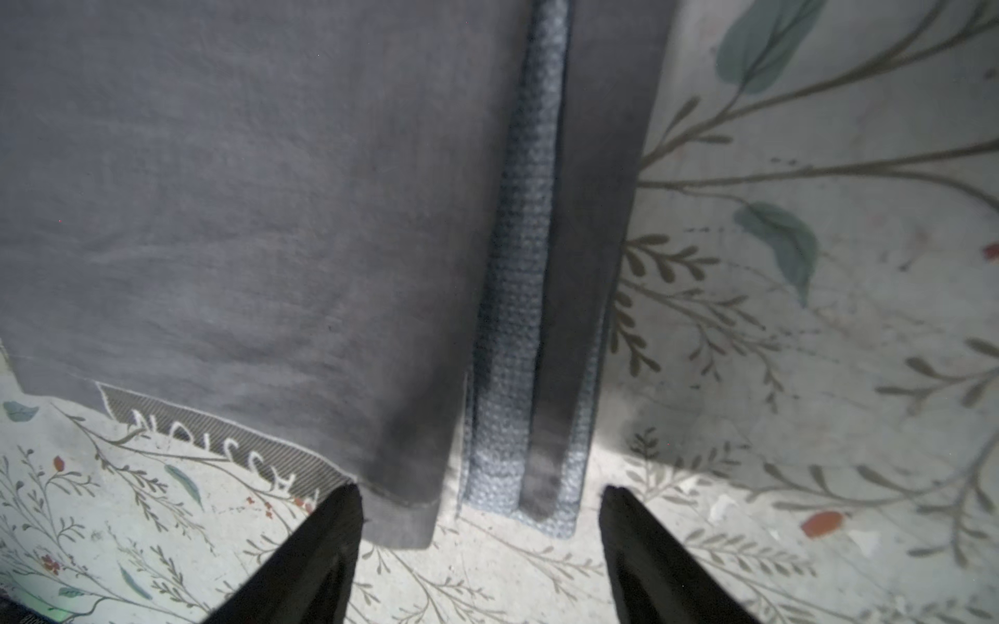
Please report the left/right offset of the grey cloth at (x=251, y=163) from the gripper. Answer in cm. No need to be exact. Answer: The side-to-side move that centers the gripper on the grey cloth at (x=251, y=163) is 6 cm to the left.
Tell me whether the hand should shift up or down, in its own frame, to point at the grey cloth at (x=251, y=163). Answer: In gripper coordinates, the vertical direction toward the grey cloth at (x=251, y=163) is up.
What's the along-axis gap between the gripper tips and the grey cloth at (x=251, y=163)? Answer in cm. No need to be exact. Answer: Measured along the approach axis, the fingertips are short of the grey cloth at (x=251, y=163) by 4 cm.
